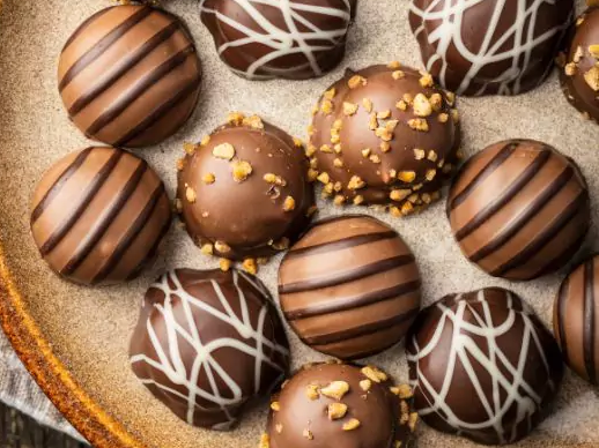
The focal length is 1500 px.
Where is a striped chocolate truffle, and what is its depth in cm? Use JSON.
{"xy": [349, 286], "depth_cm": 28.9}
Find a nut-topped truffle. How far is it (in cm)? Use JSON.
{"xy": [244, 191], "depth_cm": 28.9}
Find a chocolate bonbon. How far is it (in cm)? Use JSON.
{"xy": [208, 344], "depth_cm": 29.2}
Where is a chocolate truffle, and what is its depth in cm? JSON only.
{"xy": [492, 17], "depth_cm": 28.9}
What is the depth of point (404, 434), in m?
0.298
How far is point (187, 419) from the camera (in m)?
0.301
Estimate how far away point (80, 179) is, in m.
0.293
